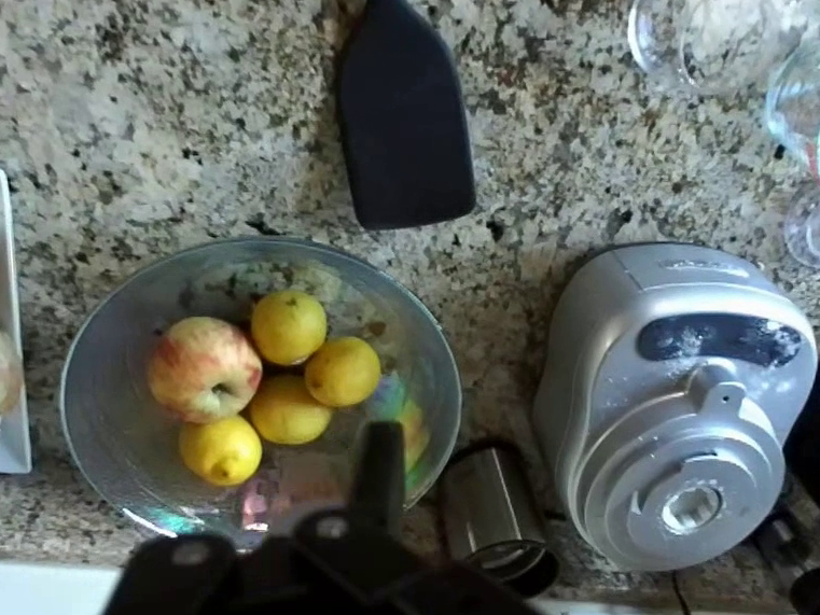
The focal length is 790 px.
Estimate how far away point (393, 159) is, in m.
0.587
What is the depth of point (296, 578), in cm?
11.1
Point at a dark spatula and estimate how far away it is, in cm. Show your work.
Position in the image: (408, 154)
Opposite edges: (340, 122), (462, 101)
Size in pixels = √((462 − 340)² + (122 − 101)²) = 124 px
Actual size ≈ 9.0 cm
Distance = focal length × actual size / size in pixels = 790 × 9.0 / 124 = 57.3 cm
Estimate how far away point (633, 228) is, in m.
0.675
